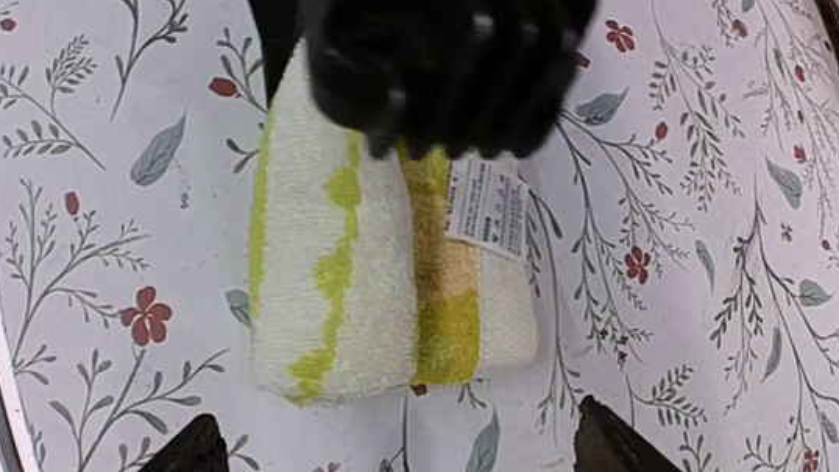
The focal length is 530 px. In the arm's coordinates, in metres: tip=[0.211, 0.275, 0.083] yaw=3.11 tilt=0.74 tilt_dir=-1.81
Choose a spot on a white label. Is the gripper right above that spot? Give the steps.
White label: pixel (488, 197)
Spot straight below the gripper: (357, 391)
Offset right in the image ≈ 0.041 m
Offset up in the image ≈ 0.063 m
Image right, in the arm's axes = (cos(yaw), sin(yaw)) = (cos(3.11), sin(3.11)) = (-1.000, 0.032)
Image up, in the arm's axes = (-sin(yaw), cos(yaw)) = (-0.032, -1.000)
Move = offset right × image right + offset up × image up = 0.041 × (-1.000, 0.032) + 0.063 × (-0.032, -1.000) = (-0.043, -0.062) m
Goal = tip + move = (0.211, 0.275) + (-0.043, -0.062) = (0.168, 0.213) m
Distance to move = √((-0.043)² + (-0.062)²) = 0.075 m
Lined up (within 0.02 m)? 0.075 ≥ 0.02, so no
